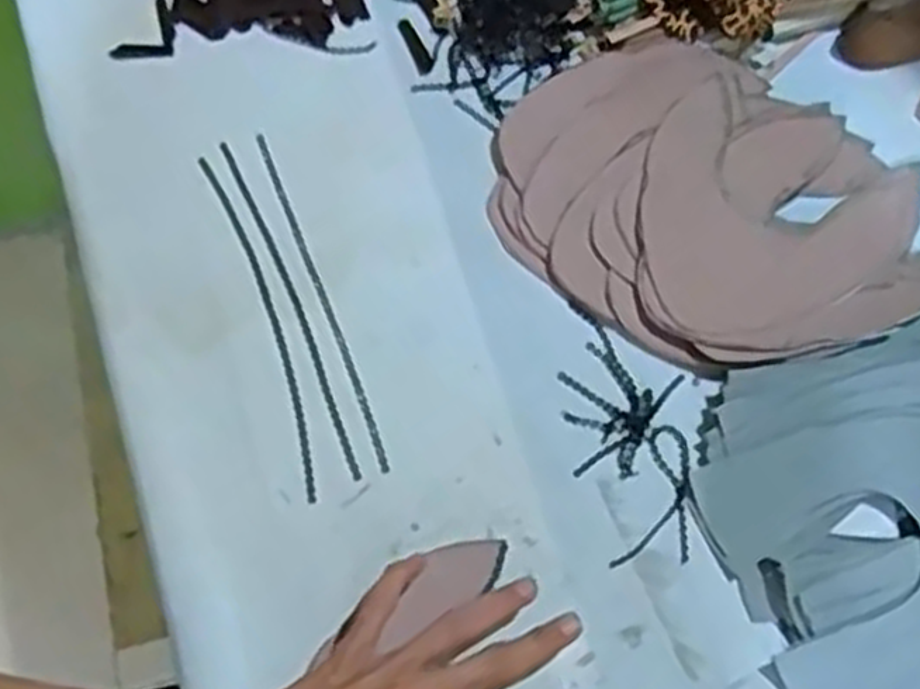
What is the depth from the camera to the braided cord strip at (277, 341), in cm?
65.9
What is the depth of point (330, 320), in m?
0.663
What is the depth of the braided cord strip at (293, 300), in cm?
66.5
